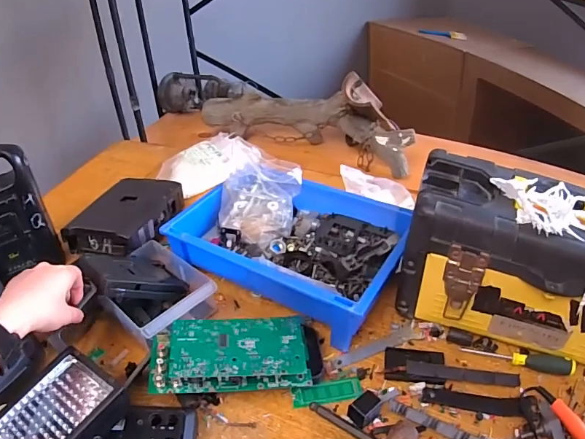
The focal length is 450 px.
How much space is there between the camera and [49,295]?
0.40m

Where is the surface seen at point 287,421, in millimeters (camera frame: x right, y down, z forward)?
(-3, 217, 453)

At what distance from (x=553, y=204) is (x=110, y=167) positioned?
836mm

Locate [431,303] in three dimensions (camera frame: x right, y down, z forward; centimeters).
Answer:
(17.1, 9.8, 52.6)

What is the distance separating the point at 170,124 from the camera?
1347mm

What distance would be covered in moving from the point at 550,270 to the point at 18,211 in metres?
0.71

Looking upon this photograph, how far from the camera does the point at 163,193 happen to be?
73.2cm

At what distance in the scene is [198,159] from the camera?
32.93 inches

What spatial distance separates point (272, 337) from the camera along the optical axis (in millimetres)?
482

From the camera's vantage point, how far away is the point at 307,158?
1.12 m

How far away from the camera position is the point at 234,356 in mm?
457

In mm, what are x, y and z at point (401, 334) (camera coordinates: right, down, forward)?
(142, 144, 552)

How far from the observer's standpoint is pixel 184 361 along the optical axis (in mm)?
449

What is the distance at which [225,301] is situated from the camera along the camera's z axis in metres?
0.60
